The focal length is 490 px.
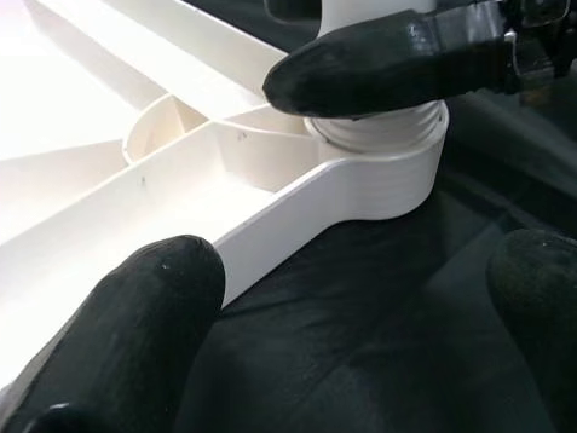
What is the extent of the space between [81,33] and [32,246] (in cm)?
15.9

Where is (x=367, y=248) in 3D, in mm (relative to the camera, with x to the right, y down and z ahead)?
(29, 12, 180)

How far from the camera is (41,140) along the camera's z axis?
23.6 centimetres

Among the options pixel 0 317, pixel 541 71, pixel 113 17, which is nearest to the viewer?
pixel 541 71

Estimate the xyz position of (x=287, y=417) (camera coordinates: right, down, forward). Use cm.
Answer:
(0.0, 5.8, 14.0)

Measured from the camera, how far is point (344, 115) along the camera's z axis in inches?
5.16

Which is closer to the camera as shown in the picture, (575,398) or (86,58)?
(575,398)

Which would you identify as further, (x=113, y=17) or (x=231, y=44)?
(x=113, y=17)

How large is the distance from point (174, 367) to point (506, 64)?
0.339 feet

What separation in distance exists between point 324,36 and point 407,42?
2.2cm

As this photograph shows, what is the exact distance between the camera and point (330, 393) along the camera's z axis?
14.3cm

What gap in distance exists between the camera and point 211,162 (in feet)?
0.594

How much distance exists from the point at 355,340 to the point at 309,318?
1.7 centimetres

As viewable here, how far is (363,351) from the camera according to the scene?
0.497ft

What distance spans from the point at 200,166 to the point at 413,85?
0.086 m

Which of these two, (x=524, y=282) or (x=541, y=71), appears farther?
(x=541, y=71)

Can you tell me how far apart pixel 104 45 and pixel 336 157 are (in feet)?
0.522

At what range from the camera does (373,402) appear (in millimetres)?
140

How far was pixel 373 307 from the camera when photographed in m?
0.162

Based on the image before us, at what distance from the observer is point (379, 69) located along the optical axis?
0.119 metres

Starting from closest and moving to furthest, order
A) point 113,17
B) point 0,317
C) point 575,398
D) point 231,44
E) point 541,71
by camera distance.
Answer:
1. point 575,398
2. point 541,71
3. point 0,317
4. point 231,44
5. point 113,17

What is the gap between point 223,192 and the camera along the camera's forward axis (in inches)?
7.34

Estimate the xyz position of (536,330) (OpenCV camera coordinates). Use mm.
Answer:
(41, 19, 80)
